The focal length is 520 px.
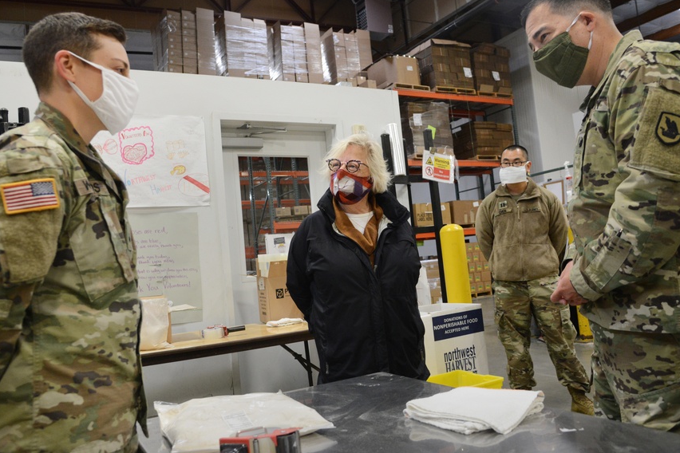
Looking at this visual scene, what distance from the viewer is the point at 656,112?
1.27 metres

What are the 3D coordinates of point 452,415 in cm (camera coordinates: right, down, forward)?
(25, 42, 117)

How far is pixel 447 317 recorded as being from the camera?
3377 millimetres

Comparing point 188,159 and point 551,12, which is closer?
point 551,12

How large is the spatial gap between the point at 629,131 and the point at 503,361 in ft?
13.5

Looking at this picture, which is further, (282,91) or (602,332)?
(282,91)

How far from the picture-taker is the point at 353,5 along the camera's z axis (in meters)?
9.01

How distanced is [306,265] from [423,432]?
124cm

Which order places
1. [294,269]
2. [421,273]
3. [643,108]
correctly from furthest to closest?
[421,273]
[294,269]
[643,108]

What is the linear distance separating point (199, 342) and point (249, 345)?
29 centimetres

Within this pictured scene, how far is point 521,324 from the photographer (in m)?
3.69

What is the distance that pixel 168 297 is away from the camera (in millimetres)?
3742

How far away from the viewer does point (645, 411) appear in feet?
4.30

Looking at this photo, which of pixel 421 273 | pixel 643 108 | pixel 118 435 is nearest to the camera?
pixel 118 435

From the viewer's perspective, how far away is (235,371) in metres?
3.93

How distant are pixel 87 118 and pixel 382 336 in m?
1.38

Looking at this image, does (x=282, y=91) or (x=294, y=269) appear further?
(x=282, y=91)

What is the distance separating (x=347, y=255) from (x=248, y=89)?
8.17 feet

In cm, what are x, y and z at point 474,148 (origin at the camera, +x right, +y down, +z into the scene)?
(211, -122, 822)

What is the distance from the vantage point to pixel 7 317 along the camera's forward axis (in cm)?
96

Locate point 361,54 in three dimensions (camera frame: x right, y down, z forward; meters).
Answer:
(0.23, -1.79, 5.42)

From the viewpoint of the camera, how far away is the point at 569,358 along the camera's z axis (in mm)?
3534

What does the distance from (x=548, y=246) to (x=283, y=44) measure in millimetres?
2951
